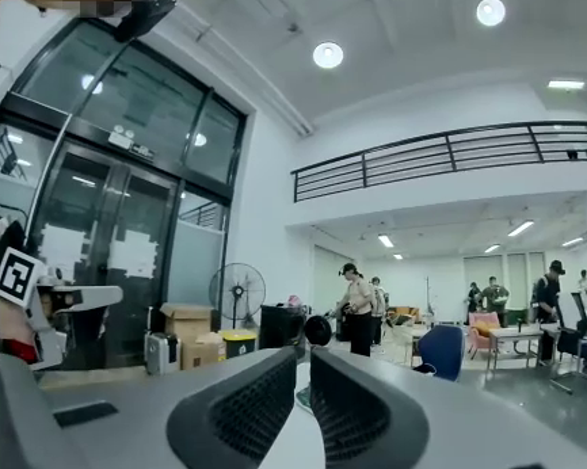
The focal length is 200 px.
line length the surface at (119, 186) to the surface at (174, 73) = 7.0 feet
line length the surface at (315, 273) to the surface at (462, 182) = 11.9 feet
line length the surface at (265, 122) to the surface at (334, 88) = 6.2 feet
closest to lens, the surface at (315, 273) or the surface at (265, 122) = the surface at (265, 122)
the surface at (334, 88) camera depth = 13.5 feet
